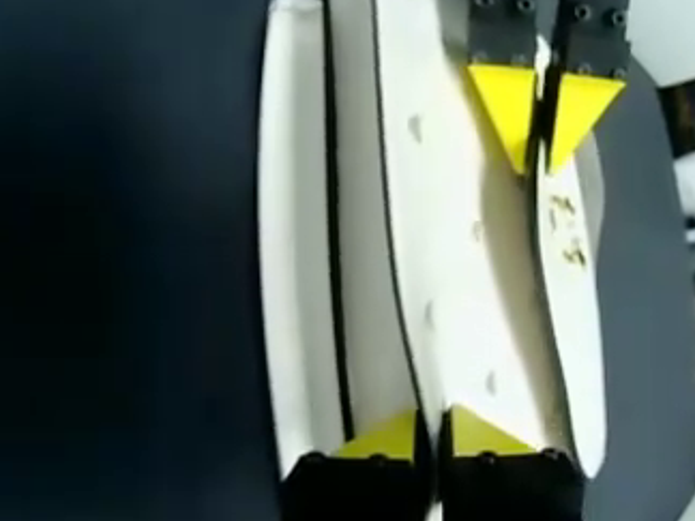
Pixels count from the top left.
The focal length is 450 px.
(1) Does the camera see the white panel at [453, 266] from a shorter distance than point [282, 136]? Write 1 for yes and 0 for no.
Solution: 1
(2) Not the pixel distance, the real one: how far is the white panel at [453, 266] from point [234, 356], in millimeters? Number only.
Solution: 72
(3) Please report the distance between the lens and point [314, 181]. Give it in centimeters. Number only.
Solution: 15.3
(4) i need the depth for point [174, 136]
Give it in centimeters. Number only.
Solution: 13.4
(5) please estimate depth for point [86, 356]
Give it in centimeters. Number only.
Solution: 11.2
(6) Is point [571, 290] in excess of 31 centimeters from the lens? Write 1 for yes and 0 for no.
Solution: 0
